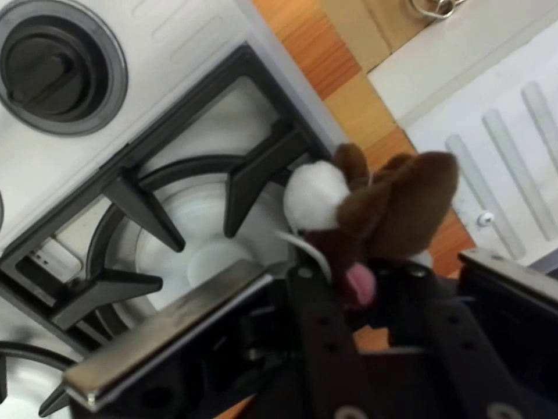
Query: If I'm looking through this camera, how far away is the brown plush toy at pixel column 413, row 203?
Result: 133 millimeters
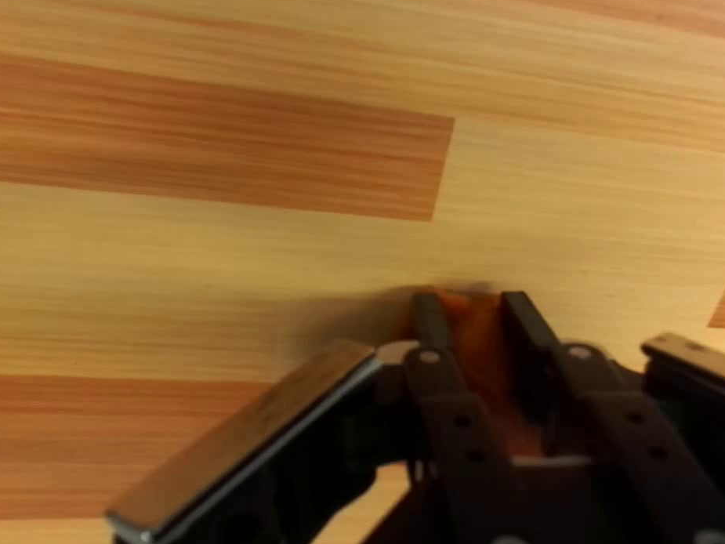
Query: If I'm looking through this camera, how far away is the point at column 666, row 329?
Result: 189 millimeters
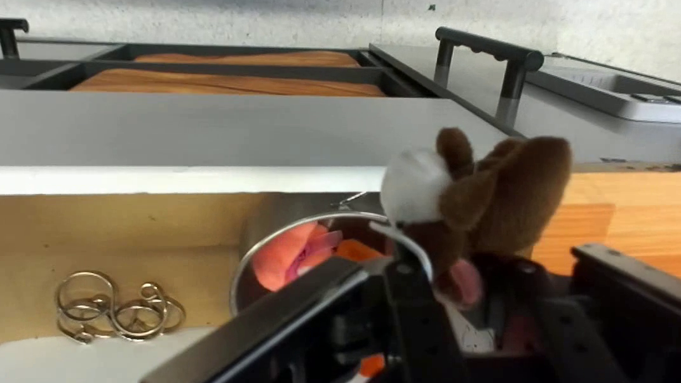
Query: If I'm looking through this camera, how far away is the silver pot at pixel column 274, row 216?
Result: 249 millimeters
